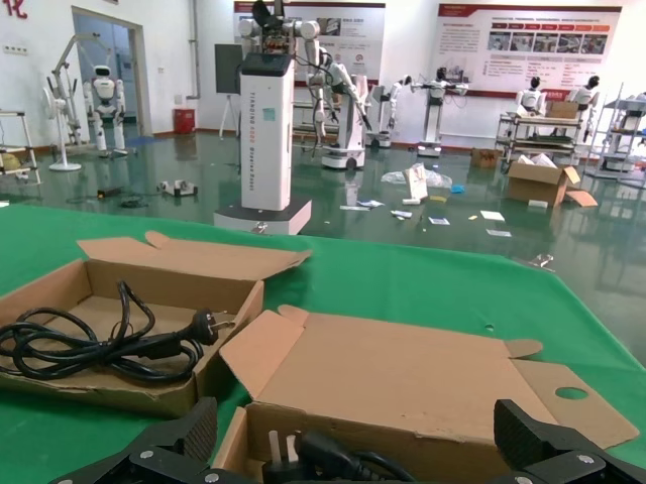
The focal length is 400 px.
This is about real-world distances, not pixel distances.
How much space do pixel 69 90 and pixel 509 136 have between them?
6.59 meters

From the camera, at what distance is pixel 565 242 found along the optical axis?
3.36 metres

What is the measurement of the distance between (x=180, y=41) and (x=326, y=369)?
771.2 cm

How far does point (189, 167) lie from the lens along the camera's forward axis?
535.1cm

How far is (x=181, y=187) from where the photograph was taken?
4150 mm

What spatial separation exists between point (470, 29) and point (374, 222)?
457.8 cm

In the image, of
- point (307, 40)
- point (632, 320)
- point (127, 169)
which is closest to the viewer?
point (632, 320)

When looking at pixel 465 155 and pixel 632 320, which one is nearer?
pixel 632 320

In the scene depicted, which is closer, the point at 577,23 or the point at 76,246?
the point at 76,246

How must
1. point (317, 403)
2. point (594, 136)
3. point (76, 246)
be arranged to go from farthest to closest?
point (594, 136) → point (76, 246) → point (317, 403)

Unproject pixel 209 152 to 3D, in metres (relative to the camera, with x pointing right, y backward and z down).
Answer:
(-1.792, -6.113, -1.421)

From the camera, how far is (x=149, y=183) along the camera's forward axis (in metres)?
4.48

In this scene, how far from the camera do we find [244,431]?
287 mm

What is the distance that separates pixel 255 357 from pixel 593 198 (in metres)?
5.54

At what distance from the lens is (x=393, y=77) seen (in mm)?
6671

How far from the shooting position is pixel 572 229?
370.2cm

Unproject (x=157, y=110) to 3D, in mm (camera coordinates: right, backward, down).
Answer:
(-2809, -6601, -2254)

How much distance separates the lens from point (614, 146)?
5.71 m

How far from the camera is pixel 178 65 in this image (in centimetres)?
676.3

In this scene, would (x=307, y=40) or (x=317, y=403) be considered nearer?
(x=317, y=403)

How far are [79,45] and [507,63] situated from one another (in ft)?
20.98

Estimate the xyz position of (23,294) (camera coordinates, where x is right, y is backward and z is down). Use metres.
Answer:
(-0.333, -0.431, 0.056)

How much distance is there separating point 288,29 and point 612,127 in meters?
5.40
